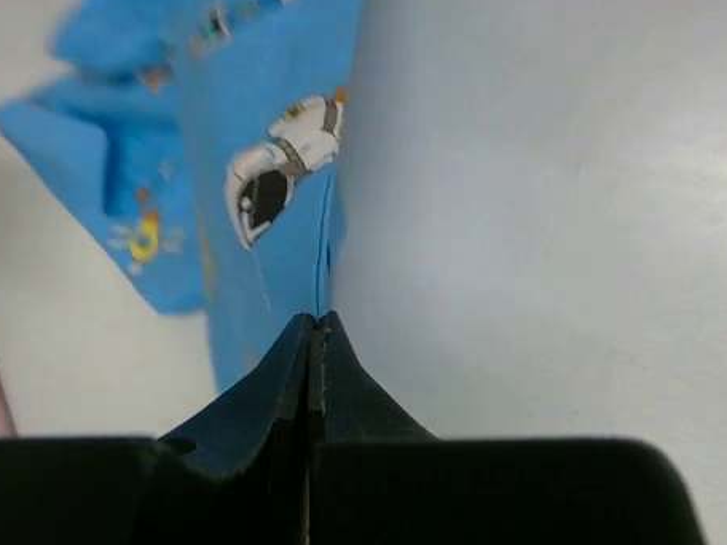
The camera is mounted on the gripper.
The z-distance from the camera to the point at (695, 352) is 281 millimeters.
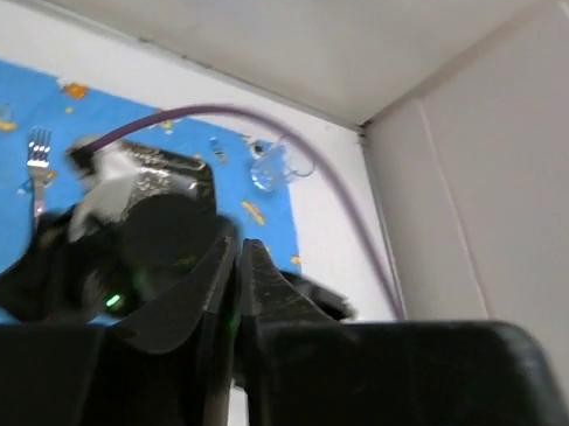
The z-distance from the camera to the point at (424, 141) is 1058 millimeters.
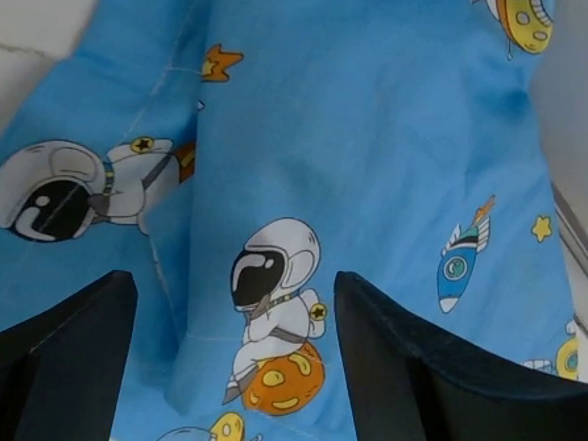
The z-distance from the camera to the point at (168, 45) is 163 millimeters.
